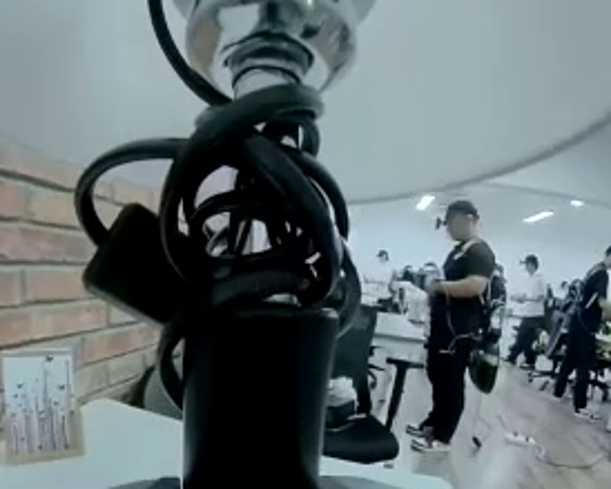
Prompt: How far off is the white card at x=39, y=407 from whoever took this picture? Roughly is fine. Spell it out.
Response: thirty centimetres

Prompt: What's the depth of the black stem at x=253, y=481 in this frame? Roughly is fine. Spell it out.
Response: six centimetres

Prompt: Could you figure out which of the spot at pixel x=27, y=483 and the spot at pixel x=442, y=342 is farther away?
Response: the spot at pixel x=442, y=342

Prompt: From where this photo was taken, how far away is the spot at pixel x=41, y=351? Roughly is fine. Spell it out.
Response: thirty-two centimetres

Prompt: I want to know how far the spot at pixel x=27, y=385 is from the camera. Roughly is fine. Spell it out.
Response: thirty centimetres

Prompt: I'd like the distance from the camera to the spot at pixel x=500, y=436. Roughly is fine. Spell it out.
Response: two hundred seventeen centimetres

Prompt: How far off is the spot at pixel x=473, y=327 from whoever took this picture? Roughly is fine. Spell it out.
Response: two hundred one centimetres

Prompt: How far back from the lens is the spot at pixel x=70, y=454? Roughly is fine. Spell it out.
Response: thirty centimetres

